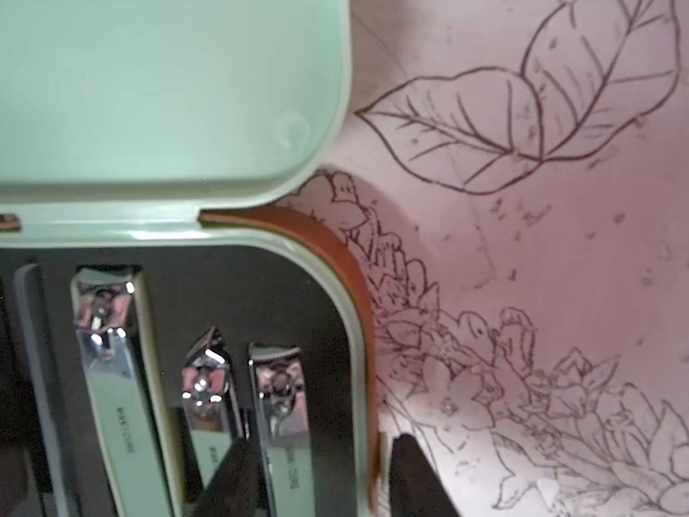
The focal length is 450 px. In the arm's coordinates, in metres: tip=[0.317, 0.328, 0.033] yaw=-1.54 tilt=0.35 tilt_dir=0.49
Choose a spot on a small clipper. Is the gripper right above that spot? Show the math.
Small clipper: at (282, 439)
Going straight down, the gripper lands at: (331, 435)
Gap right in the image: about -0.012 m
Gap up in the image: about -0.002 m
Image right, in the arm's axes = (cos(yaw), sin(yaw)) = (cos(-1.54), sin(-1.54)) = (0.031, -1.000)
Image up, in the arm's axes = (-sin(yaw), cos(yaw)) = (1.000, 0.031)
Move = gap right * image right + gap up * image up = -0.012 * (0.031, -1.000) + (-0.002) * (1.000, 0.031) = (-0.002, 0.012) m
Goal = tip + move = (0.317, 0.328) + (-0.002, 0.012) = (0.315, 0.340) m
Length of the move = sqrt((-0.002)^2 + 0.012^2) = 0.012 m
Lined up (within 0.02 m)? 0.012 < 0.02, so yes
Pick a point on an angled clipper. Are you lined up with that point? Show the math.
Angled clipper: at (209, 393)
Going straight down, the gripper lands at: (331, 435)
Gap right in the image: about -0.029 m
Gap up in the image: about 0.008 m
Image right, in the arm's axes = (cos(yaw), sin(yaw)) = (cos(-1.54), sin(-1.54)) = (0.031, -1.000)
Image up, in the arm's axes = (-sin(yaw), cos(yaw)) = (1.000, 0.031)
Move = gap right * image right + gap up * image up = -0.029 * (0.031, -1.000) + 0.008 * (1.000, 0.031) = (0.007, 0.029) m
Goal = tip + move = (0.317, 0.328) + (0.007, 0.029) = (0.324, 0.357) m
Length of the move = sqrt(0.007^2 + 0.029^2) = 0.030 m
Lined up (within 0.02 m)? 0.030 >= 0.02, so no
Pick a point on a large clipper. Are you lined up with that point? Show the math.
Large clipper: at (119, 406)
Going straight down, the gripper lands at: (331, 435)
Gap right in the image: about -0.051 m
Gap up in the image: about 0.003 m
Image right, in the arm's axes = (cos(yaw), sin(yaw)) = (cos(-1.54), sin(-1.54)) = (0.031, -1.000)
Image up, in the arm's axes = (-sin(yaw), cos(yaw)) = (1.000, 0.031)
Move = gap right * image right + gap up * image up = -0.051 * (0.031, -1.000) + 0.003 * (1.000, 0.031) = (0.001, 0.051) m
Goal = tip + move = (0.317, 0.328) + (0.001, 0.051) = (0.318, 0.379) m
Length of the move = sqrt(0.001^2 + 0.051^2) = 0.051 m
Lined up (within 0.02 m)? 0.051 >= 0.02, so no
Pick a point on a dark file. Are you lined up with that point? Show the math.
Dark file: at (52, 426)
Going straight down, the gripper lands at: (331, 435)
Gap right in the image: about -0.071 m
Gap up in the image: about -0.005 m
Image right, in the arm's axes = (cos(yaw), sin(yaw)) = (cos(-1.54), sin(-1.54)) = (0.031, -1.000)
Image up, in the arm's axes = (-sin(yaw), cos(yaw)) = (1.000, 0.031)
Move = gap right * image right + gap up * image up = -0.071 * (0.031, -1.000) + (-0.005) * (1.000, 0.031) = (-0.007, 0.071) m
Goal = tip + move = (0.317, 0.328) + (-0.007, 0.071) = (0.310, 0.399) m
Length of the move = sqrt((-0.007)^2 + 0.071^2) = 0.071 m
Lined up (within 0.02 m)? 0.071 >= 0.02, so no
